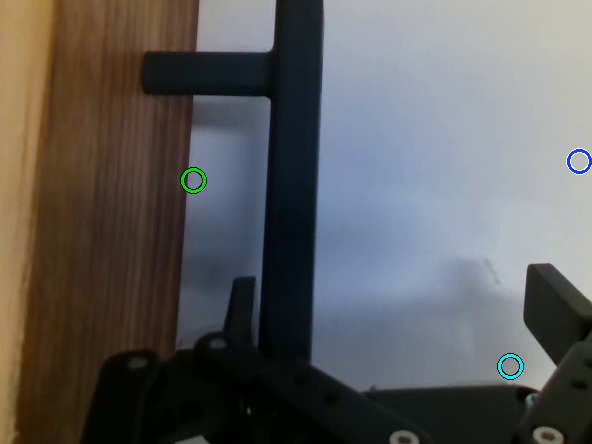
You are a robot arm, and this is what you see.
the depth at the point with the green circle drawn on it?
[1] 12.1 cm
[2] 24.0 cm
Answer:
2
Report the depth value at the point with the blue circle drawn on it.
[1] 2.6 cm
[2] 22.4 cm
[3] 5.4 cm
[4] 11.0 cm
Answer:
2
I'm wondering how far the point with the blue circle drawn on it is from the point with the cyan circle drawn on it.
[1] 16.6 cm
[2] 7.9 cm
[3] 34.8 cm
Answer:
2
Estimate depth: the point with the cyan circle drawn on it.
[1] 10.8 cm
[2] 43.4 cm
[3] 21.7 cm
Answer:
3
